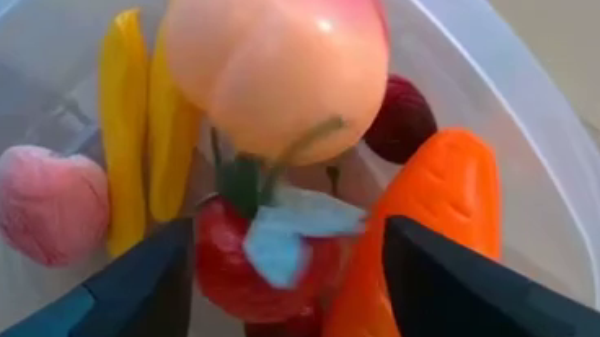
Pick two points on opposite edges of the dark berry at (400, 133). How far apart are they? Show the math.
True size: about 2.1 cm
Edge pixels: (389, 162), (418, 89)
Size in the image = sqrt((418 - 389)^2 + (162 - 89)^2) = 79 px
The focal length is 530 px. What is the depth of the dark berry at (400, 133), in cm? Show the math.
Depth = focal length * true size / size in the image = 530 * 2.1 / 79 = 14.1 cm
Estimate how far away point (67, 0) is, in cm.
15.3
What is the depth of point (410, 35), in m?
0.16
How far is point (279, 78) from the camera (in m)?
0.11
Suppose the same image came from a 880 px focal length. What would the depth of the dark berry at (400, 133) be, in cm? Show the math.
Depth = focal length * true size / size in the image = 880 * 2.1 / 79 = 23.4 cm
